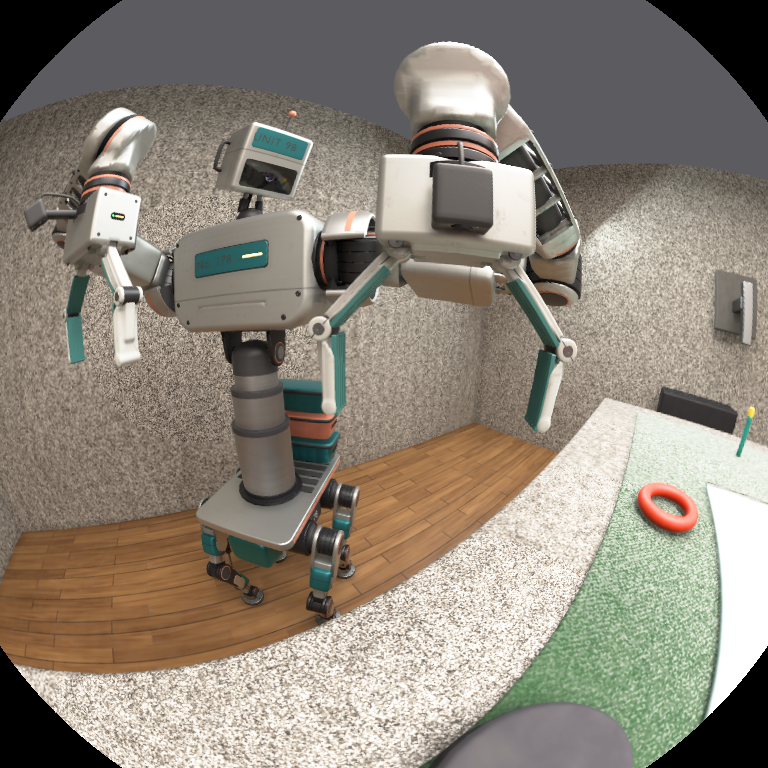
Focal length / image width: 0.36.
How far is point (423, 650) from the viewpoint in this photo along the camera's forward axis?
168mm

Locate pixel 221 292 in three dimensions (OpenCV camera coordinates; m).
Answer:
(-0.358, -0.201, 0.523)

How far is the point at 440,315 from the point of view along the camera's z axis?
2153 millimetres

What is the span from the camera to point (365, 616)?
0.680 ft

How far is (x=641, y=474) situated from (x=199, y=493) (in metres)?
1.882

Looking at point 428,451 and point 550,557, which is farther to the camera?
point 428,451

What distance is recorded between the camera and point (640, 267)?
129.9 centimetres

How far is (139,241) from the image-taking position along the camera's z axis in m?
0.413

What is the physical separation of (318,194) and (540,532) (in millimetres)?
1768

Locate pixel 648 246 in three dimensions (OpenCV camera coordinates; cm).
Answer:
(191.5, -99.6, 119.9)

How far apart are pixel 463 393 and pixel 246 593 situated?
7.594ft

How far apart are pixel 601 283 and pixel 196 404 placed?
278.8 cm

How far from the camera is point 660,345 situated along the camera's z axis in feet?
4.218

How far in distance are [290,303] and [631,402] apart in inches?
90.37

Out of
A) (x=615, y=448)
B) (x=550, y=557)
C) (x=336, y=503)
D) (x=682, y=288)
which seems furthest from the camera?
(x=682, y=288)

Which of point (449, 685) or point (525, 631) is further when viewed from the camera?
point (525, 631)

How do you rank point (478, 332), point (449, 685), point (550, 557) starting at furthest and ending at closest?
point (478, 332) > point (550, 557) > point (449, 685)

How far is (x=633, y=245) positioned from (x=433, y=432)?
7.558ft

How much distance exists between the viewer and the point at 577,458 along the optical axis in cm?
50.2

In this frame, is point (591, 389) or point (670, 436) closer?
point (670, 436)

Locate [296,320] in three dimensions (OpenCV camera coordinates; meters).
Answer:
(-0.173, -0.125, 0.526)

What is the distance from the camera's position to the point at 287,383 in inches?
34.77

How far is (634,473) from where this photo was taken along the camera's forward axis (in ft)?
1.296
